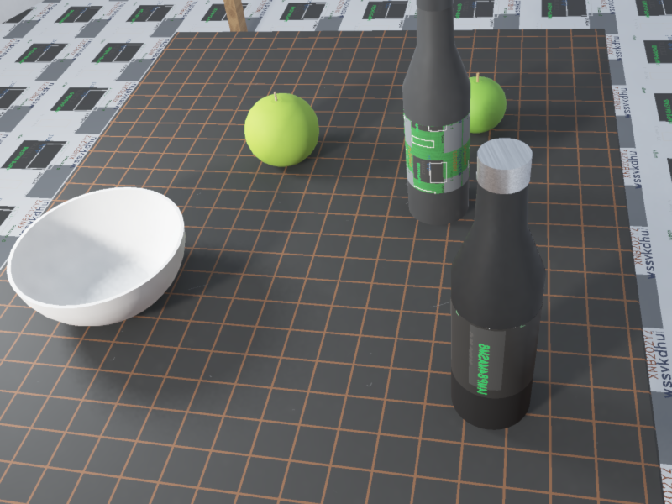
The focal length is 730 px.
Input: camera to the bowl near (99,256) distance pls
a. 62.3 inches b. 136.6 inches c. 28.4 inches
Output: c. 28.4 inches
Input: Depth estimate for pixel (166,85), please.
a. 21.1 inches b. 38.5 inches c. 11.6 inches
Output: b. 38.5 inches
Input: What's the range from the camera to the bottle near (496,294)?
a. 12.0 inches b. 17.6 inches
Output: b. 17.6 inches
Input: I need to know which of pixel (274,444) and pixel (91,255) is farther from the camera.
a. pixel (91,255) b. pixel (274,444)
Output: a. pixel (91,255)
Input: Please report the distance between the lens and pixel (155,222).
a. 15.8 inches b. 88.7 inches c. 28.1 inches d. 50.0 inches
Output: c. 28.1 inches
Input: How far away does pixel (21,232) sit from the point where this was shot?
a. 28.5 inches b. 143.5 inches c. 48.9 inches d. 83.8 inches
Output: d. 83.8 inches
